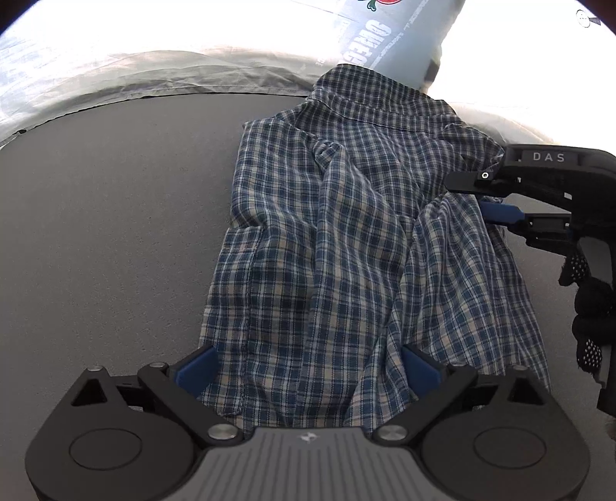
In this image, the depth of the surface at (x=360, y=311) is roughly 5.7 inches.
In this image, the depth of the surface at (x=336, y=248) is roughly 6.2 inches.
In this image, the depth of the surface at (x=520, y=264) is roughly 8.9 inches.
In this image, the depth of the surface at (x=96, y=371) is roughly 3.1 inches.
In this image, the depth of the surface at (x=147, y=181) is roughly 8.6 inches.
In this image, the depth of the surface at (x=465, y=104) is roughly 11.7 inches.
